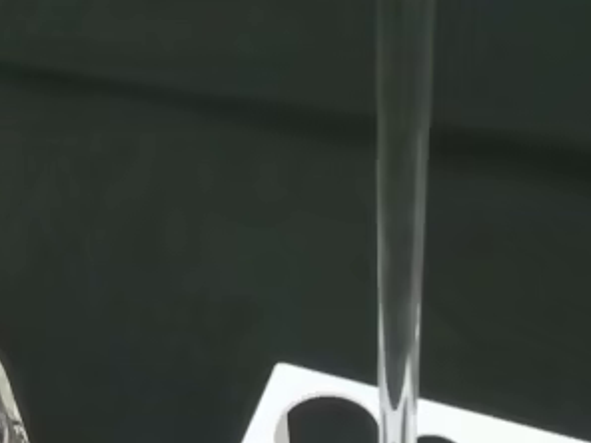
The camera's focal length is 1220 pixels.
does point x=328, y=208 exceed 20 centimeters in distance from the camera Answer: yes
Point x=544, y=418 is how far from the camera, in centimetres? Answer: 45.9 centimeters
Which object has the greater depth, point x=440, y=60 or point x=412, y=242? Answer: point x=440, y=60
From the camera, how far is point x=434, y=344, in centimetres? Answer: 48.4 centimeters
